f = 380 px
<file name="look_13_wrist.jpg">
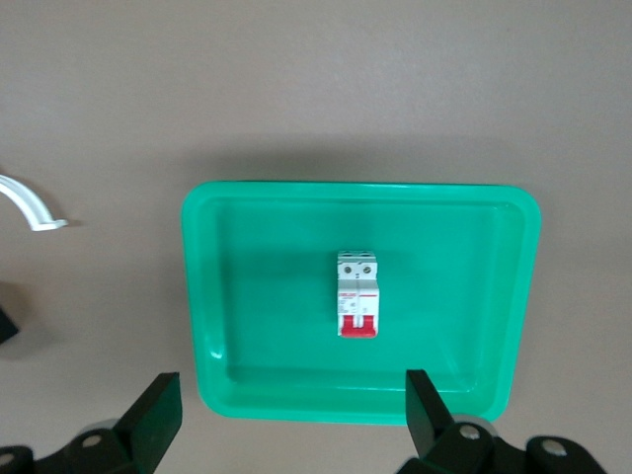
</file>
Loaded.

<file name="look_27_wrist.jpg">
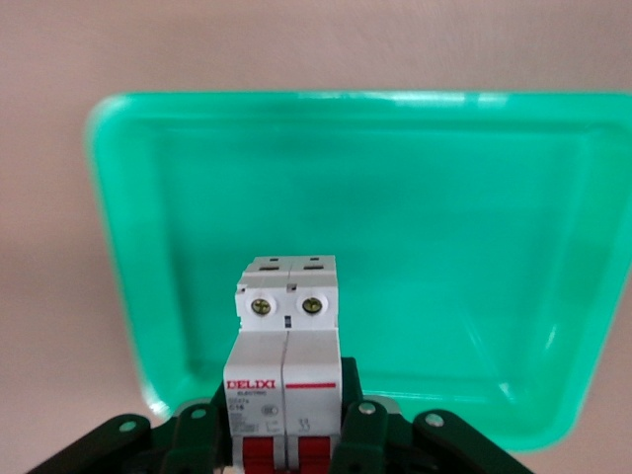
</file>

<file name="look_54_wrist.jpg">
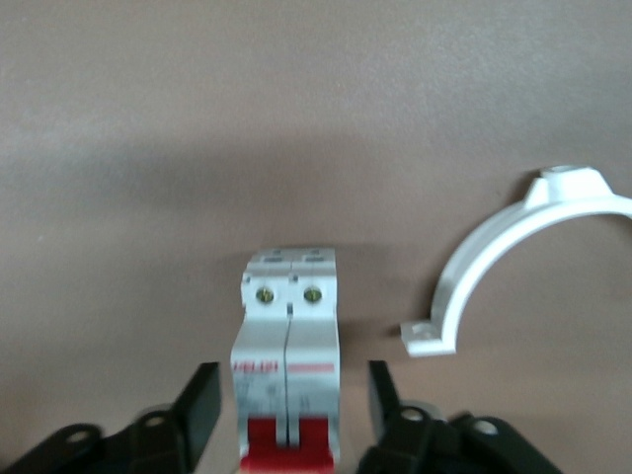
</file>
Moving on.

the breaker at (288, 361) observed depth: 12.6 centimetres.
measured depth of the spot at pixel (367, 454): 8.9 centimetres.
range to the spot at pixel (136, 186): 17.4 centimetres.
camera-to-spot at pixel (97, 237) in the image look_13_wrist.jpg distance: 39.8 centimetres.
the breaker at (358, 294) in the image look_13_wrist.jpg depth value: 33.1 centimetres.
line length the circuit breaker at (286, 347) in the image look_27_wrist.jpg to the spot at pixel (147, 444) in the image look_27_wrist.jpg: 4.8 centimetres.
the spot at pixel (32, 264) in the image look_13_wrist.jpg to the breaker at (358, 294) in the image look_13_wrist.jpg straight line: 35.4 centimetres.
